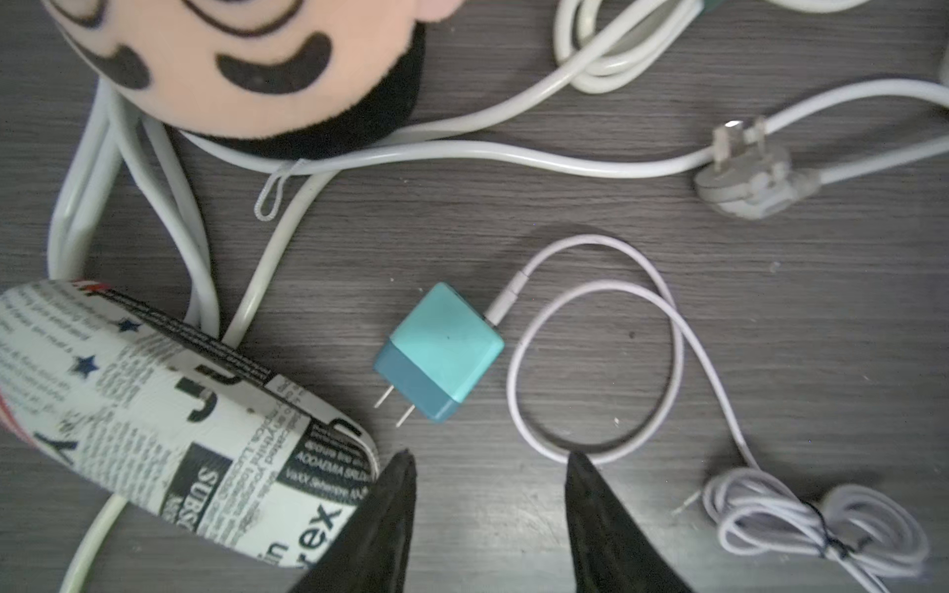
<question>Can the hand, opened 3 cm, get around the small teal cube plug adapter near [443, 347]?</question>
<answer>no</answer>
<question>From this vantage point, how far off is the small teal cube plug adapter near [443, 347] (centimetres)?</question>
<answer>13.9 cm</answer>
